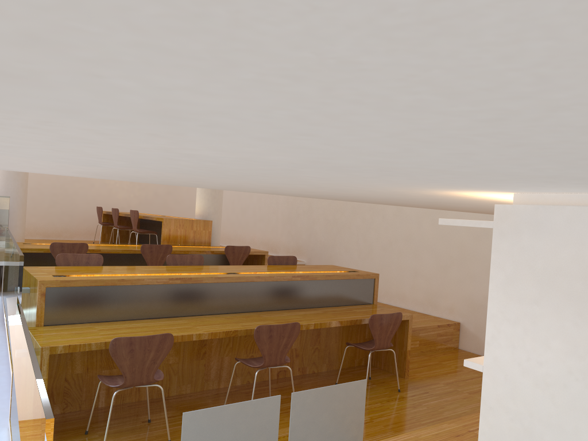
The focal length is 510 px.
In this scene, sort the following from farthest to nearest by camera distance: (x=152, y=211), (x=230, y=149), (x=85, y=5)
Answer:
1. (x=152, y=211)
2. (x=230, y=149)
3. (x=85, y=5)

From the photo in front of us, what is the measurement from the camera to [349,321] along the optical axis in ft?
14.2

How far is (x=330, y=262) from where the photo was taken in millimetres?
8093

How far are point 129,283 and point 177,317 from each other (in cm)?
48

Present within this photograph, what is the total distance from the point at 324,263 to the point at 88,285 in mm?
5024

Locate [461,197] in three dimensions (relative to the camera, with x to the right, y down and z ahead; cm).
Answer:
(48, -7, 145)

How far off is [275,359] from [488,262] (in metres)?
3.25

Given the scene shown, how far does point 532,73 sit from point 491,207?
1.87 meters

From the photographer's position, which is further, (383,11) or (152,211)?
(152,211)

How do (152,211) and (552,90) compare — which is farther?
(152,211)

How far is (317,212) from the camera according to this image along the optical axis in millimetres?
8435

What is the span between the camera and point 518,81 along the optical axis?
0.28 m

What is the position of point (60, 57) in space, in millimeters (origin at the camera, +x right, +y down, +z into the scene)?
(-133, -93, 290)

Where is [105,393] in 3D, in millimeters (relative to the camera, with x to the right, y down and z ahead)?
(-1353, 1245, 3662)

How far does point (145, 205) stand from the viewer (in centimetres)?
1073

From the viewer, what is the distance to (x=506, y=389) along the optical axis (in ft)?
3.64

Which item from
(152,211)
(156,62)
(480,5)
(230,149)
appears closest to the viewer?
(480,5)

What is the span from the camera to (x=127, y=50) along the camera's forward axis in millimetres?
269

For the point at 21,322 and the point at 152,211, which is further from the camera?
the point at 152,211

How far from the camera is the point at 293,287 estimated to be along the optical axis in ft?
15.2

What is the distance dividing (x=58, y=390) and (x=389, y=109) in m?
3.74

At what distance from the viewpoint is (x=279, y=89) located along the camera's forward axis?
0.33m

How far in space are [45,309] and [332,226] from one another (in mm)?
5208
